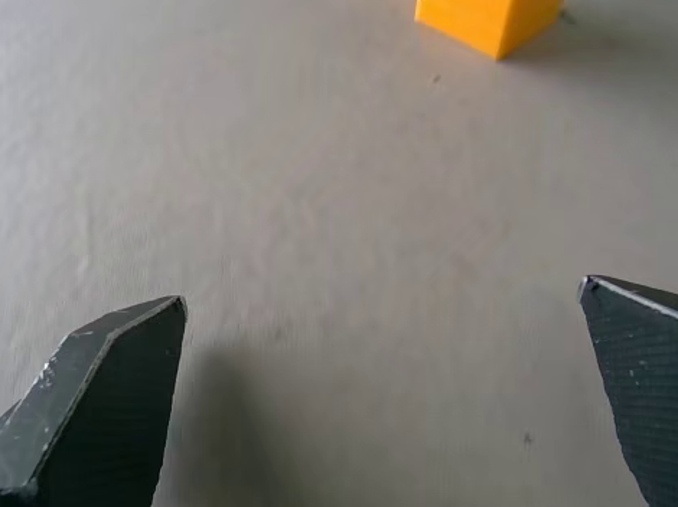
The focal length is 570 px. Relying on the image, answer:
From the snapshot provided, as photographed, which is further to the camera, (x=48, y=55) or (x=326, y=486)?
(x=48, y=55)

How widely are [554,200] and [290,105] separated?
73 millimetres

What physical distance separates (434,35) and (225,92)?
71 millimetres

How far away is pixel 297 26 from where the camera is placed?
184 mm

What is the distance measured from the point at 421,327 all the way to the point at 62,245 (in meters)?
0.08

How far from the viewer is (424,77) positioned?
0.17 m

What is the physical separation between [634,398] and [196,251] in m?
0.09

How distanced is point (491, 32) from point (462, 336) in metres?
0.10

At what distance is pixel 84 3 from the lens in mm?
189

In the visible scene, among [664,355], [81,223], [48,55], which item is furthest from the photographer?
[48,55]

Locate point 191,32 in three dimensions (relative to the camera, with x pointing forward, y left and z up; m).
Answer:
(0.179, 0.046, 0.069)

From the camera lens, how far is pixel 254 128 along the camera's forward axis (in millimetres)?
149

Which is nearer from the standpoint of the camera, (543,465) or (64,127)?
(543,465)

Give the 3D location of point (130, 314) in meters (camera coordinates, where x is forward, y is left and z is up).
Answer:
(0.084, 0.031, -0.009)

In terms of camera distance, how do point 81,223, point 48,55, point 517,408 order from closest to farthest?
point 517,408 → point 81,223 → point 48,55

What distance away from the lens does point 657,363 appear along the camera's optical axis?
0.08 meters

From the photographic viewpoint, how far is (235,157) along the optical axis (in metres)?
0.14

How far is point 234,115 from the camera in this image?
15.3 centimetres

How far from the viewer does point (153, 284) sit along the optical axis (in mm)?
116

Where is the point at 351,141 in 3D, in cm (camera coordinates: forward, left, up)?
(14.8, -0.3, 2.9)

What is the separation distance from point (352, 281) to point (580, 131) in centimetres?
8.2

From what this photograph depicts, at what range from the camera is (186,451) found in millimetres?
94

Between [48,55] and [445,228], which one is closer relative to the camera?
[445,228]
